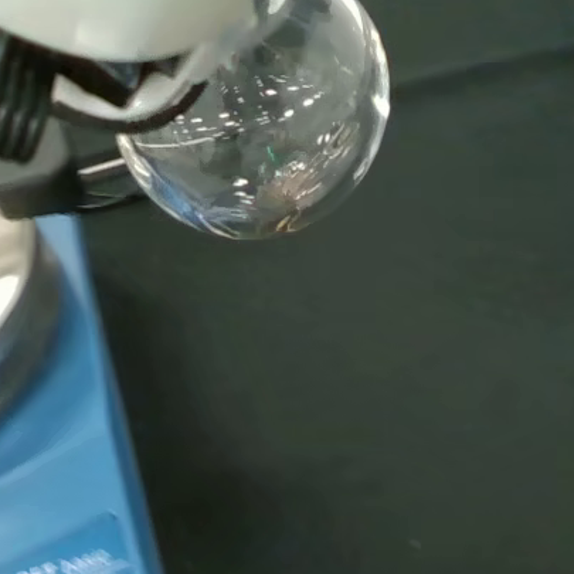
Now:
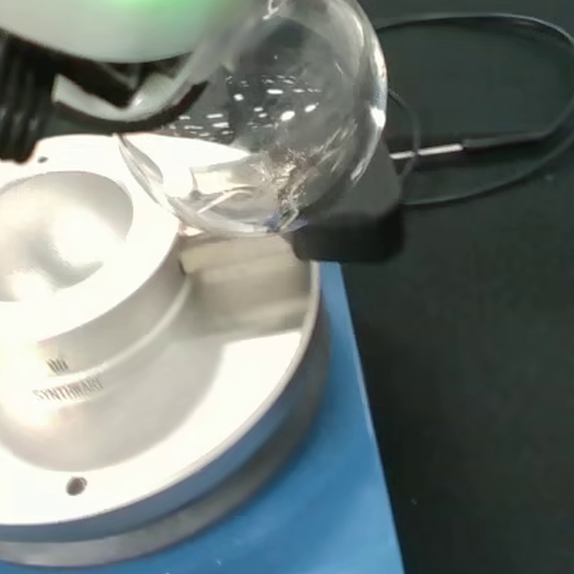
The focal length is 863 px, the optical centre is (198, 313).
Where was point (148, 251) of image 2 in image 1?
out of view
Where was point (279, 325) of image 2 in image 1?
[2, 274]
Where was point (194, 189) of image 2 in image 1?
moved
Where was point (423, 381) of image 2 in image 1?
[170, 324]
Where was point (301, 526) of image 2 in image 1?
[38, 430]
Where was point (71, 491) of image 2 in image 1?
out of view
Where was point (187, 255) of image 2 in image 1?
out of view
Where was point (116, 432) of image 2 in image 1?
out of view
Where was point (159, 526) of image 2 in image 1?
out of view
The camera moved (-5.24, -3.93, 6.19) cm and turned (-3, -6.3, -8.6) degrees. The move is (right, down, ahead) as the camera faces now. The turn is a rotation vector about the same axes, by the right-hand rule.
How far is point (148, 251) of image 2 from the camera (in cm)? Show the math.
In image 1: out of view, so can't triangulate
Estimated depth ≈ 22.4 cm
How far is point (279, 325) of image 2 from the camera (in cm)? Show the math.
In image 1: (2, 274)
Lens distortion: small
With the camera's turn undone = (2, 274) rotated by (3, 6.3, 8.6) degrees = (110, 208)
Shift in x = 110 - 279 = -169 px
Pixels from centre = 110 - 198 = -88 px
Depth = (focal length · move right - pixels from centre · move ahead) / shift = (863 · (-5.24) - (-88) · 6.19) / (-169) = (-4522.12 - (-544.72)) / (-169) = -3977.4 / (-169) = 23.5 cm
